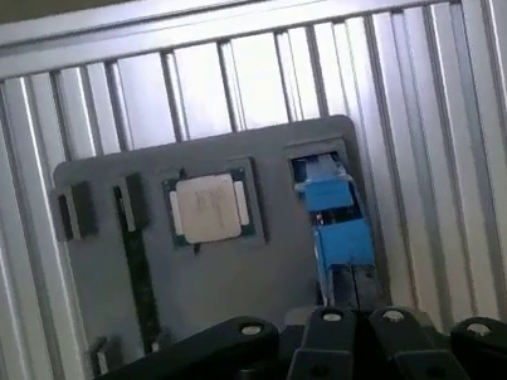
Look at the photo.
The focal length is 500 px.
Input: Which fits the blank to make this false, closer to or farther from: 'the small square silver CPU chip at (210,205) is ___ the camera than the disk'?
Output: Closer to.
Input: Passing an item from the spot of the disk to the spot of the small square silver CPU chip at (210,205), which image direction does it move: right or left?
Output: Left.
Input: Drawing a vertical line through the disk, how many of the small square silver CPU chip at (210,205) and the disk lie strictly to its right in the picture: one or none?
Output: None.
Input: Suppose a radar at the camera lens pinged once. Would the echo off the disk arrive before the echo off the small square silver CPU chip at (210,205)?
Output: Yes.
